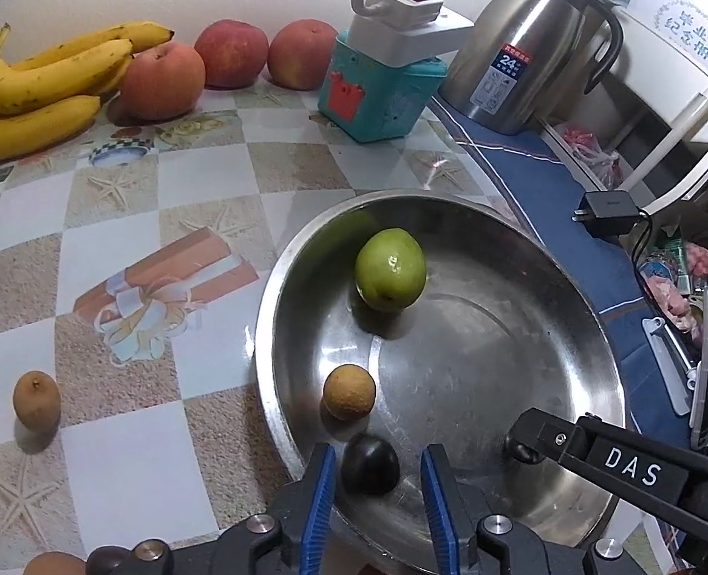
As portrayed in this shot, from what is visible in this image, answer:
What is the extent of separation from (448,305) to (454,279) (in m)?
0.023

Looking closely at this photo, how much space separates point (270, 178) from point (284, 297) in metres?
0.116

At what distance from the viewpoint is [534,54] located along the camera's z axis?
13.57 inches

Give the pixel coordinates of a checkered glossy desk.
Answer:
(138,456)

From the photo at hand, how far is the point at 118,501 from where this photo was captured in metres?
0.117

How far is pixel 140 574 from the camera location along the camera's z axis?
0.158 feet

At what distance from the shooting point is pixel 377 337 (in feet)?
0.658

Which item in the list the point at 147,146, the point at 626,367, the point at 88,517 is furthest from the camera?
the point at 626,367

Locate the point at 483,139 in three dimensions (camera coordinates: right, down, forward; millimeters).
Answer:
(147, -179, 396)

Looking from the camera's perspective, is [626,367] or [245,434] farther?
[626,367]

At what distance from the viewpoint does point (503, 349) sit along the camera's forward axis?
0.730ft

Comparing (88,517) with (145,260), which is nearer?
(88,517)

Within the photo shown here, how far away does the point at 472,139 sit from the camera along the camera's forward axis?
0.383 metres

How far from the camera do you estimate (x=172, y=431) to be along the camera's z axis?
0.467ft

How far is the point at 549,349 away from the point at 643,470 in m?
0.181

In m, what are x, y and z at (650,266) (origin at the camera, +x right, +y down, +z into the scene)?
(0.376, -0.046, 0.370)

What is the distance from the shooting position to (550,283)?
0.241 m

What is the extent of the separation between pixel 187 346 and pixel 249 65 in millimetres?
270
